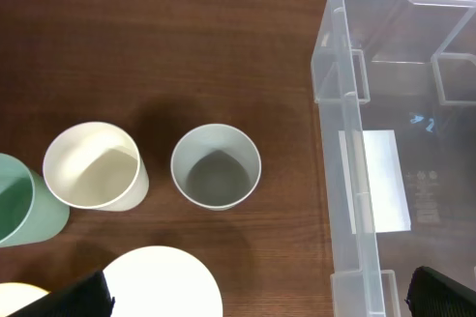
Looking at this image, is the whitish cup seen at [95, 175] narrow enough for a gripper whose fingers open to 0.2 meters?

Yes

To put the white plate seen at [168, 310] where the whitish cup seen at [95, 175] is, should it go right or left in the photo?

left

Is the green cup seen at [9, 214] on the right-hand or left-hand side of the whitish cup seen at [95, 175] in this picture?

left

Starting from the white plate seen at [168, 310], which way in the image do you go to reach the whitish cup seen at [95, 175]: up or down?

up

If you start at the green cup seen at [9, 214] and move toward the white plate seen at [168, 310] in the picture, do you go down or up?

down

